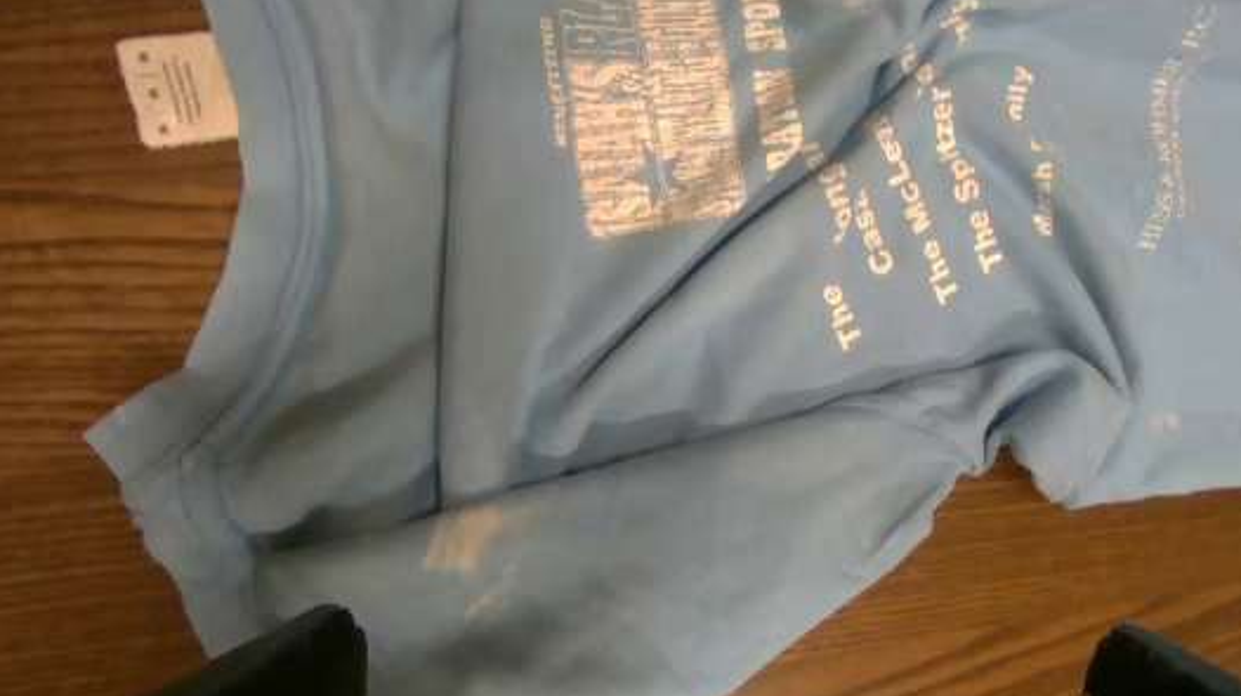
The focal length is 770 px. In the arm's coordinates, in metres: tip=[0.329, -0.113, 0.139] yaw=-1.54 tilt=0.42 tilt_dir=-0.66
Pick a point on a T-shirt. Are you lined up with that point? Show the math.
T-shirt: at (732, 234)
Where the gripper would land: (597, 426)
Error right in the image ≈ 0.043 m
Error up in the image ≈ 0.059 m
Image right, in the arm's axes = (cos(yaw), sin(yaw)) = (cos(-1.54), sin(-1.54)) = (0.031, -1.000)
Image up, in the arm's axes = (-sin(yaw), cos(yaw)) = (1.000, 0.031)
Move = error right × image right + error up × image up = 0.043 × (0.031, -1.000) + 0.059 × (1.000, 0.031) = (0.060, -0.041) m
Target = tip + move = (0.329, -0.113) + (0.060, -0.041) = (0.389, -0.154) m
Distance to move = √(0.060² + (-0.041)²) = 0.073 m
Lined up (within 0.02 m)? 0.073 ≥ 0.02, so no
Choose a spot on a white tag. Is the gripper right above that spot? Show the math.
White tag: at (171, 62)
Where the gripper would land: (597, 426)
Error right in the image ≈ -0.107 m
Error up in the image ≈ 0.098 m
Image right, in the arm's axes = (cos(yaw), sin(yaw)) = (cos(-1.54), sin(-1.54)) = (0.031, -1.000)
Image up, in the arm's axes = (-sin(yaw), cos(yaw)) = (1.000, 0.031)
Move = error right × image right + error up × image up = -0.107 × (0.031, -1.000) + 0.098 × (1.000, 0.031) = (0.095, 0.110) m
Target = tip + move = (0.329, -0.113) + (0.095, 0.110) = (0.424, -0.003) m
Distance to move = √(0.095² + 0.110²) = 0.145 m
Lined up (within 0.02 m)? 0.145 ≥ 0.02, so no
